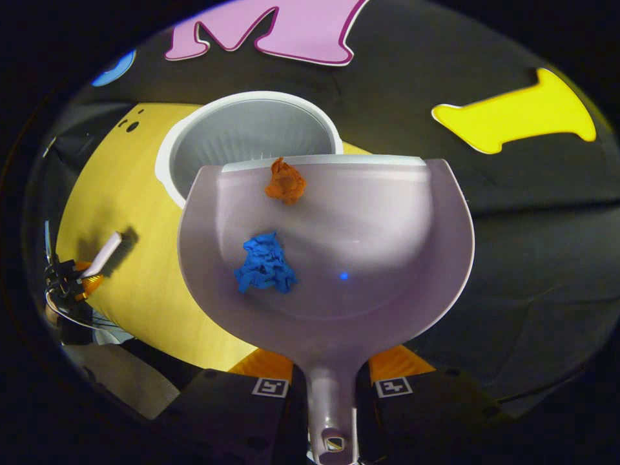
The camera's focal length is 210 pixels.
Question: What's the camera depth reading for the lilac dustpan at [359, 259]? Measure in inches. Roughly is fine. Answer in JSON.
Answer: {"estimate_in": 6}

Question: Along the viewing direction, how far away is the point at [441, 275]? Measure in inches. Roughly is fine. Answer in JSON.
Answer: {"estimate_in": 4}

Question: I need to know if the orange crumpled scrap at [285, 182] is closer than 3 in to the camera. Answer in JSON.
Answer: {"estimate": false}

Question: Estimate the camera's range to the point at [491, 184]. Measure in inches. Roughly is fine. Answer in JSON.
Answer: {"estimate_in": 14}

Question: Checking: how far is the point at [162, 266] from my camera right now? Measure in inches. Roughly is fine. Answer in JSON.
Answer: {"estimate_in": 15}

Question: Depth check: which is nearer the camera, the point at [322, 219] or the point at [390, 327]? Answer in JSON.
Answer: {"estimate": "point at [390, 327]"}

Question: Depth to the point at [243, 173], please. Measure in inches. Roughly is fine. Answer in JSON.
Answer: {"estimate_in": 7}

